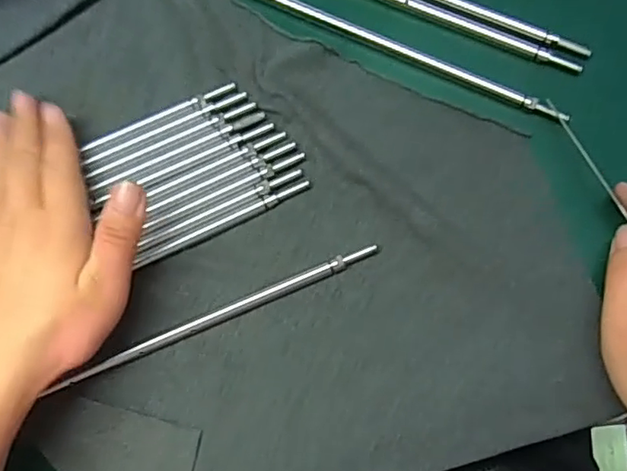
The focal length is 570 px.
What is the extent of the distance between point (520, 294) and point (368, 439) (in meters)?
0.112

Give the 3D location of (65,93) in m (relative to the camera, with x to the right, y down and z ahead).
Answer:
(-0.142, -0.081, 0.359)

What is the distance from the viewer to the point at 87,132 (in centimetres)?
35.1

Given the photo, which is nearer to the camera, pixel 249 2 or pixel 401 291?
pixel 401 291

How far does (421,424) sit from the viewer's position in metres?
0.289

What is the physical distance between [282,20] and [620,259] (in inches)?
9.11

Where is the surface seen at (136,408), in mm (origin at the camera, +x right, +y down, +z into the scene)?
(-93, 93, 312)

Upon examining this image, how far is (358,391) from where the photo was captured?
0.980ft

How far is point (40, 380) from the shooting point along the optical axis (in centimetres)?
27.4

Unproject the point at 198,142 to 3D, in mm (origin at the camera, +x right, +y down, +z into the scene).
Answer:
(-63, -51, 336)

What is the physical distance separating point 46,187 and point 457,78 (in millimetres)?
229

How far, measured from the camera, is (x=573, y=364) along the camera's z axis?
281 mm

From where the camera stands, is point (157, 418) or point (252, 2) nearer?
point (157, 418)

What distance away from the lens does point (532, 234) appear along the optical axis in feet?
0.993

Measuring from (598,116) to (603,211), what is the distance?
57 mm

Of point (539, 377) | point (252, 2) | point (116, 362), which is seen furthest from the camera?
point (252, 2)

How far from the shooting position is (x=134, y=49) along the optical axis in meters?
0.364

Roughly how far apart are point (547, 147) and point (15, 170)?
28.5 centimetres

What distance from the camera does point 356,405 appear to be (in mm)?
297

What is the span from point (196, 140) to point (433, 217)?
0.458 feet

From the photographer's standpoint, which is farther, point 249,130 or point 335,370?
point 249,130

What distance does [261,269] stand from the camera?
1.054 feet

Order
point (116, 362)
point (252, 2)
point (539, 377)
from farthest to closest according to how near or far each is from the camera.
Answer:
point (252, 2)
point (116, 362)
point (539, 377)
